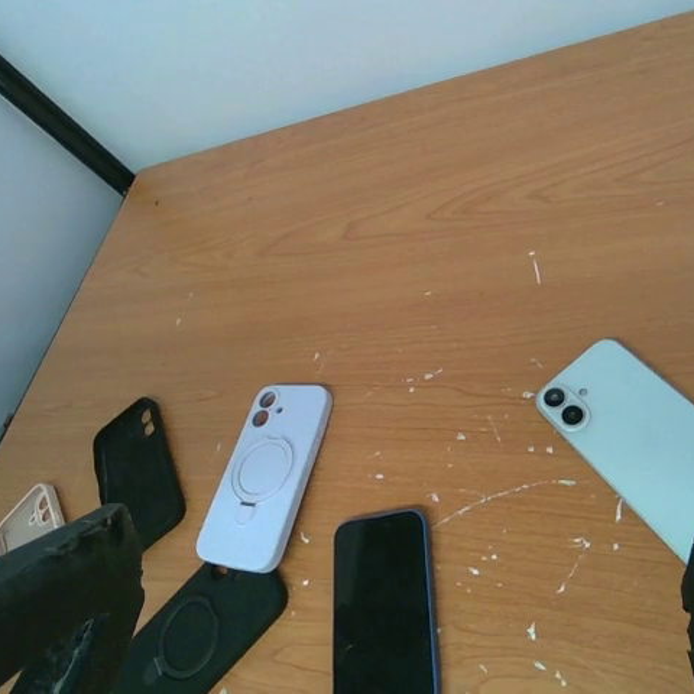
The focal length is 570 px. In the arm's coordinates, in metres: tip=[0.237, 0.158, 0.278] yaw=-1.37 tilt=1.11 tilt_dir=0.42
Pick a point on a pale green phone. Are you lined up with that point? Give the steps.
Pale green phone: at (661, 446)
Spot straight below the gripper: (622, 654)
Offset right in the image ≈ 0.044 m
Offset up in the image ≈ 0.108 m
Image right, in the arm's axes = (cos(yaw), sin(yaw)) = (cos(-1.37), sin(-1.37)) = (0.199, -0.980)
Image up, in the arm's axes = (-sin(yaw), cos(yaw)) = (0.980, 0.199)
Move = offset right × image right + offset up × image up = 0.044 × (0.199, -0.980) + 0.108 × (0.980, 0.199) = (0.115, -0.022) m
Target = tip + move = (0.237, 0.158) + (0.115, -0.022) = (0.352, 0.136) m
Length of the move = √(0.115² + (-0.022)²) = 0.117 m
Lined up (within 0.02 m)? 0.117 ≥ 0.02, so no
